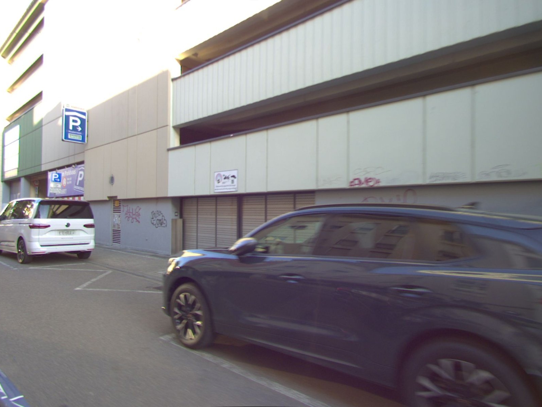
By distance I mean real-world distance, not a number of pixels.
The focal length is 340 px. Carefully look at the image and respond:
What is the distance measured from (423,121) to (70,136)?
15.3 m

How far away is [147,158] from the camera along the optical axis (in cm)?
1235

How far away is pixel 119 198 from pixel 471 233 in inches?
539

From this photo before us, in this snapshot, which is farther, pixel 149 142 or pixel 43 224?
pixel 149 142

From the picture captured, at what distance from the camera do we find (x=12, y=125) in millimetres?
25991

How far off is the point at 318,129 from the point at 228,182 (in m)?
3.07

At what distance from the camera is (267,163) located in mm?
8574

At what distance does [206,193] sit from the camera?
396 inches

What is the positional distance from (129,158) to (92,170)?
357 centimetres

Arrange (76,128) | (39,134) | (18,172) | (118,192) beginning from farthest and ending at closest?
(18,172) > (39,134) > (76,128) > (118,192)

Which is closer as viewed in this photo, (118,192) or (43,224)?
(43,224)

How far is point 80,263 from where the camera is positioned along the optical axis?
1039 centimetres

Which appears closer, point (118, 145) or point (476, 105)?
point (476, 105)

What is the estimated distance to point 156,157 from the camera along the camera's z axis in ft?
39.3

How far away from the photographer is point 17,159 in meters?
24.7

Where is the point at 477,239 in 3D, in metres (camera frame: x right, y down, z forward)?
(1.32, 0.23, 2.22)

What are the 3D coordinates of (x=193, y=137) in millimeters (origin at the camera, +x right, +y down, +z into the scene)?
(-3935, -3250, 16928)

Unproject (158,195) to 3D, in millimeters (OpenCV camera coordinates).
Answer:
(-3976, -291, 11771)

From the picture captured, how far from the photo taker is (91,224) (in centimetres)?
1039

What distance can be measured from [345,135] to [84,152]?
1428 cm

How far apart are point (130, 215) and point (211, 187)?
5.28 metres

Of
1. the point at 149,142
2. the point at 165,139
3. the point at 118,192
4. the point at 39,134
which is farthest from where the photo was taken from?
the point at 39,134

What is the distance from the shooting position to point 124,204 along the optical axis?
1372 centimetres
